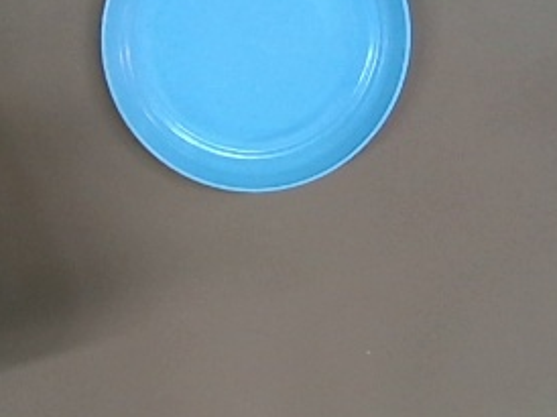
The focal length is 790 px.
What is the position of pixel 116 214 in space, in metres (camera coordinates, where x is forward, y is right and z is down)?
(0.557, -0.116, 0.004)

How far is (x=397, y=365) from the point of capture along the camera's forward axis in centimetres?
62.6

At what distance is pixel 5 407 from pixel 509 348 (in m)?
0.40

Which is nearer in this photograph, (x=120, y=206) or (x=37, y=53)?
(x=37, y=53)

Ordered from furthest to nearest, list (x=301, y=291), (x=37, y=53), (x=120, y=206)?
(x=301, y=291), (x=120, y=206), (x=37, y=53)

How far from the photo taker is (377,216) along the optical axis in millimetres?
580

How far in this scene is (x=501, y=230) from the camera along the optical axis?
23.43 inches

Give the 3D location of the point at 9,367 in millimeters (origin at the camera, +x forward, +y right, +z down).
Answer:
(590, -205, 121)

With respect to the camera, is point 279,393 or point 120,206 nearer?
point 120,206

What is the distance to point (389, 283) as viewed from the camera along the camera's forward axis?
1.970 feet

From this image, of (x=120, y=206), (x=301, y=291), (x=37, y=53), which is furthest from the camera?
(x=301, y=291)

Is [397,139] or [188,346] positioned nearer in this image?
[397,139]

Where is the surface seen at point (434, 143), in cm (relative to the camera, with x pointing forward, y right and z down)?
(56.5, 10.9, -4.6)

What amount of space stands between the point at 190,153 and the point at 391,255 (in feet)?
0.56

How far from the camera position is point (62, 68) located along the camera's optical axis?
0.52m

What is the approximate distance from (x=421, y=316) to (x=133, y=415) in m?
0.24

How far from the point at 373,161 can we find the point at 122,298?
208mm

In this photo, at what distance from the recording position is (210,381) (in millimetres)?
614

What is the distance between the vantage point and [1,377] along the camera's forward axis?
0.59 meters

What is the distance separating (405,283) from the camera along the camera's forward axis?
0.60 m

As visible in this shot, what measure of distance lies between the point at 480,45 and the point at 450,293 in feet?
0.62

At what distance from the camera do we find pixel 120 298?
580 mm

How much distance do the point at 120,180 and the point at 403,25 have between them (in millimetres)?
218
